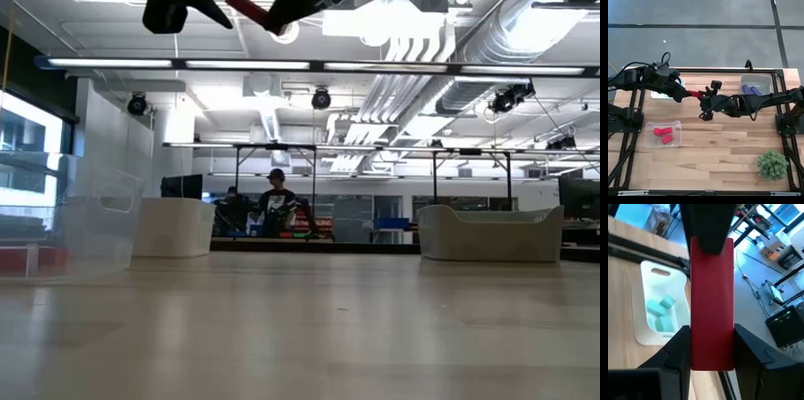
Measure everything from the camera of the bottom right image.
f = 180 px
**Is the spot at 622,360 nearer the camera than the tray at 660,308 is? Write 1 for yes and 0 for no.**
1

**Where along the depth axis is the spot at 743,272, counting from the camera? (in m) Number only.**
3.782

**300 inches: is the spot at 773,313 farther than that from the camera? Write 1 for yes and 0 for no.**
0

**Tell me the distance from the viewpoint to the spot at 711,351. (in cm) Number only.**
9.4

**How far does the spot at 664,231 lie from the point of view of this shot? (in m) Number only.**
2.532

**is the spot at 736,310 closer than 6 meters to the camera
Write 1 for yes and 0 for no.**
1

